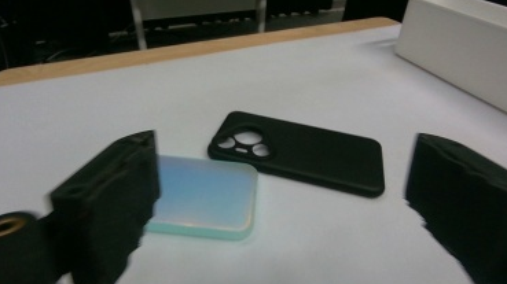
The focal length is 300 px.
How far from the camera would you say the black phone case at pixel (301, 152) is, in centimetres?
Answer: The black phone case at pixel (301, 152) sits about 28 centimetres away.
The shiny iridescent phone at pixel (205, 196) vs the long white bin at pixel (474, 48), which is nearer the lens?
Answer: That's the shiny iridescent phone.
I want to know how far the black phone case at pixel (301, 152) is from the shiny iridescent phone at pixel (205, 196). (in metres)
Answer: Approximately 0.10 metres.
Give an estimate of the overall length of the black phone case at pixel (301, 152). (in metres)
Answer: Somewhere around 0.16 metres.
